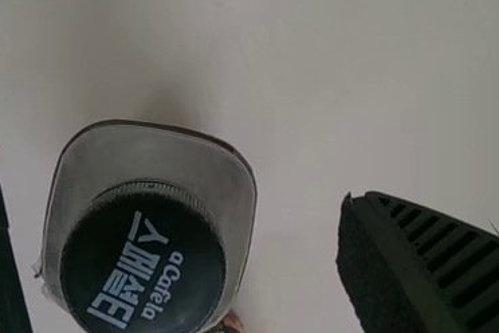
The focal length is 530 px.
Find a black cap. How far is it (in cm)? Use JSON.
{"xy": [144, 259], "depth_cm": 12.2}
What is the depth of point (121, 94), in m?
0.278
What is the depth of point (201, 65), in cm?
27.8
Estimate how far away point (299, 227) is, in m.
0.292
